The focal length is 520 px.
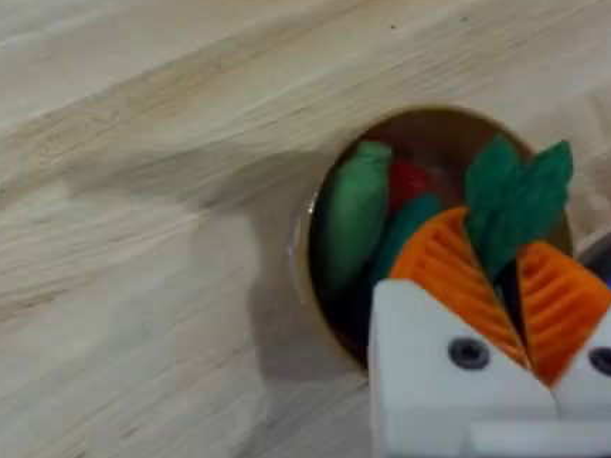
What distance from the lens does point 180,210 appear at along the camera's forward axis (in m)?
0.32

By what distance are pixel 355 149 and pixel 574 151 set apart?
22.7cm

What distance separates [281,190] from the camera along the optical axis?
1.101ft

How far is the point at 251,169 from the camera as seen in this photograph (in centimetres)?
33.5

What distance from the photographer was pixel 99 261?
30.7cm

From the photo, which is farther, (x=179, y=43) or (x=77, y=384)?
(x=179, y=43)

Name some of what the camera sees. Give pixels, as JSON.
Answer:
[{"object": "gold-brown bucket", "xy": [316, 302]}, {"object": "dark green vegetable", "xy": [516, 196]}]

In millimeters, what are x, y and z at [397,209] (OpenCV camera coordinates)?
(49, -10, 268)

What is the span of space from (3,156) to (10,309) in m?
0.09

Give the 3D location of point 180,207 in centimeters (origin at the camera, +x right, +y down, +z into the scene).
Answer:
(-7.5, -1.3, 32.2)

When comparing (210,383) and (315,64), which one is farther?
(315,64)

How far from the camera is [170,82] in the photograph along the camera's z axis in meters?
0.34

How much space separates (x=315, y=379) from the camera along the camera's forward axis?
315mm

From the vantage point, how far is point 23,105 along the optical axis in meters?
0.32

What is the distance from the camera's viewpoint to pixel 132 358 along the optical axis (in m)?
0.30

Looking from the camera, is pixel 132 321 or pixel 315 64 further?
pixel 315 64

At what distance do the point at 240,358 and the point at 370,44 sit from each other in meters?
0.23

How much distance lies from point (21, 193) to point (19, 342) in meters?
0.08
